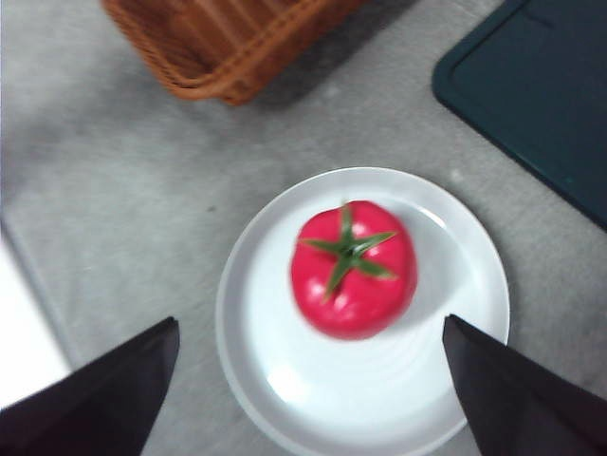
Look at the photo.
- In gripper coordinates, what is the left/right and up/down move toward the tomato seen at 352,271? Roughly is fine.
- right by 22 mm, down by 36 mm
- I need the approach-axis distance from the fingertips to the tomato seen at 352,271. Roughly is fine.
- 106 mm
